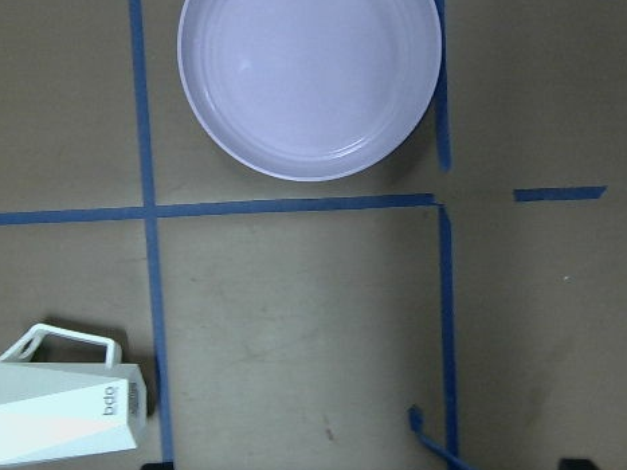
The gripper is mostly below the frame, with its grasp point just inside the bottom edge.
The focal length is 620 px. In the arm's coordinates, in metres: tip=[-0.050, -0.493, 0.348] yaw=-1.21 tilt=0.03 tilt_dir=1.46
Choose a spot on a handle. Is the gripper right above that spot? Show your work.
Handle: at (20, 352)
Where the gripper would land: (347, 274)
Offset right in the image ≈ -0.266 m
Offset up in the image ≈ -0.061 m
Image right, in the arm's axes = (cos(yaw), sin(yaw)) = (cos(-1.21), sin(-1.21)) = (0.353, -0.936)
Image up, in the arm's axes = (-sin(yaw), cos(yaw)) = (0.936, 0.353)
Move = offset right × image right + offset up × image up = -0.266 × (0.353, -0.936) + (-0.061) × (0.936, 0.353) = (-0.151, 0.227) m
Target = tip + move = (-0.050, -0.493) + (-0.151, 0.227) = (-0.201, -0.266) m
Distance to move = √((-0.151)² + 0.227²) = 0.273 m
Lined up (within 0.02 m)? 0.273 ≥ 0.02, so no
